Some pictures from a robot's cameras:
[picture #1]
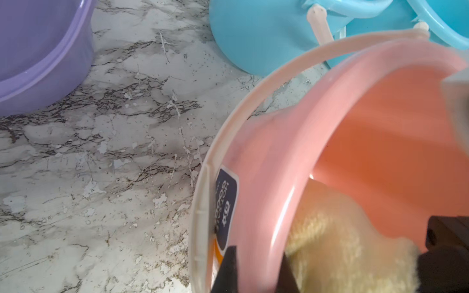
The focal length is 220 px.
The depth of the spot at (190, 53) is 32.1 centimeters.
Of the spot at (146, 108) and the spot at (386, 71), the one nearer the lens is the spot at (386, 71).
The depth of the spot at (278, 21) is 22.3 centimeters.
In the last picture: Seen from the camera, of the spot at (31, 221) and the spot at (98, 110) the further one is the spot at (98, 110).
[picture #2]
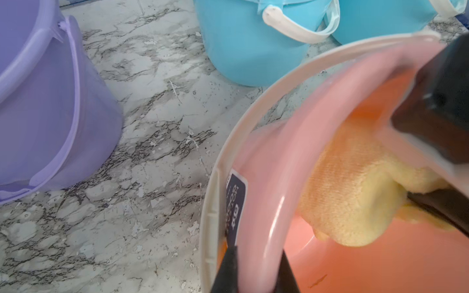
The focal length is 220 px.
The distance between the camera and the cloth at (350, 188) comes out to 12.0 centimeters.
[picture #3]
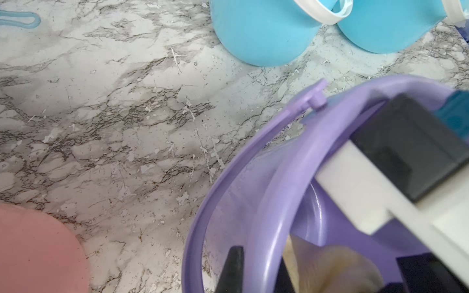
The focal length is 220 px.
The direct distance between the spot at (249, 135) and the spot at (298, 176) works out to 24.3 centimeters.
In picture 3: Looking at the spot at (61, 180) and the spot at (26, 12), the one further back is the spot at (26, 12).
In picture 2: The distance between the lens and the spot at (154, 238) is 28.8 centimeters.
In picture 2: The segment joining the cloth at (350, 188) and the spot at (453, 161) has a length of 4.9 centimeters.
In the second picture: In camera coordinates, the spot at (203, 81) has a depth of 36.0 centimeters.
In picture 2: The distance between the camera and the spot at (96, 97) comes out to 25.0 centimeters.
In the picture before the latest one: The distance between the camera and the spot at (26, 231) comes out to 29.1 centimeters.
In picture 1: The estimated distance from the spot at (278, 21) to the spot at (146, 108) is 18.6 centimeters.
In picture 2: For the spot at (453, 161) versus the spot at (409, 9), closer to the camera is the spot at (453, 161).
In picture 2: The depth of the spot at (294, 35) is 20.4 centimeters.
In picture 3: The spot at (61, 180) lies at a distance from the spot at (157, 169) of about 10.6 centimeters.
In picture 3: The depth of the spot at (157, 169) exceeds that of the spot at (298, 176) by 21.8 centimeters.
